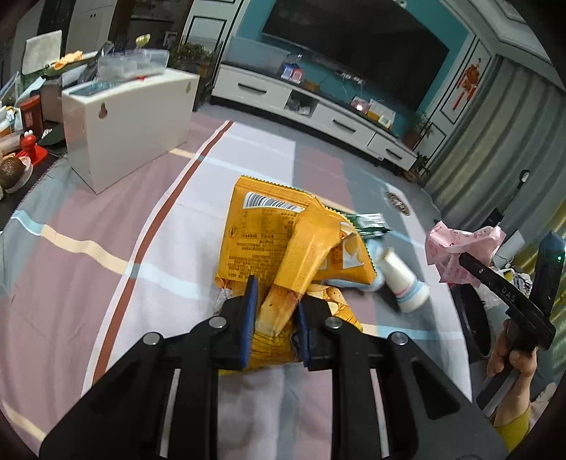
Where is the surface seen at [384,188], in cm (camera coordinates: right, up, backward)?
(29.0, 10.4, -51.4)

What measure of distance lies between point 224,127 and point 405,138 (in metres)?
2.266

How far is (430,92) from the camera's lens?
151.7cm

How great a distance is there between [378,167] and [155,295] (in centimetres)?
225.5

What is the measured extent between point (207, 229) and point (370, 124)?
6.282 ft

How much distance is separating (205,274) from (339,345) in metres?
0.157

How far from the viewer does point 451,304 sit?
1.022 feet

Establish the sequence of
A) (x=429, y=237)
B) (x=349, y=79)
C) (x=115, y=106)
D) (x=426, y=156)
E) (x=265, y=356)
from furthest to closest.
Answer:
1. (x=426, y=156)
2. (x=349, y=79)
3. (x=429, y=237)
4. (x=115, y=106)
5. (x=265, y=356)

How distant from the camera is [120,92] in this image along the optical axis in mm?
149

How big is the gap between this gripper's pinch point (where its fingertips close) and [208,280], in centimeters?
8.9

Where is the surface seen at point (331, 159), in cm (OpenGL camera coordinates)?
(13.6, 16.2, -48.8)

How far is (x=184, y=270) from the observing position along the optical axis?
189 mm

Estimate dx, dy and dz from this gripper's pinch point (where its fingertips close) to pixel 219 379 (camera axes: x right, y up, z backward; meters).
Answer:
(-0.043, -0.085, -0.006)

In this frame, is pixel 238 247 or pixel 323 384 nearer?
pixel 238 247

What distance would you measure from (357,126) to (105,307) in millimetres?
1999

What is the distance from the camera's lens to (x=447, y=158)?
1928mm

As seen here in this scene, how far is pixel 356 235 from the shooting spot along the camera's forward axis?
0.124 metres

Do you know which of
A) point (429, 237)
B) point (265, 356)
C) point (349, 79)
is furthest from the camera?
point (349, 79)

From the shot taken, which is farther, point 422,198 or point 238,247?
point 422,198

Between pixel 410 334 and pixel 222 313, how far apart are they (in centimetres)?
27.7

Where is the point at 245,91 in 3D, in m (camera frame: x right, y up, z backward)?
(-0.223, 1.066, -1.465)

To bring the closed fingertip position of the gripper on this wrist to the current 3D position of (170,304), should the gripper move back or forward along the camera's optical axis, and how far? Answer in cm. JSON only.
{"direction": "forward", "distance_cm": 3.2}

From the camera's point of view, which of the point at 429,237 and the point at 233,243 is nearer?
the point at 233,243

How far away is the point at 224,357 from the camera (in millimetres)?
65

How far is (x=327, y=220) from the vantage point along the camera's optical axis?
119 mm

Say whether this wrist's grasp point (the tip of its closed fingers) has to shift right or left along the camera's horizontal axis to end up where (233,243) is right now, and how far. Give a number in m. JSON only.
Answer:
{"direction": "left", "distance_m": 0.024}

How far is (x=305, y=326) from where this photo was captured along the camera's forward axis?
7.9cm
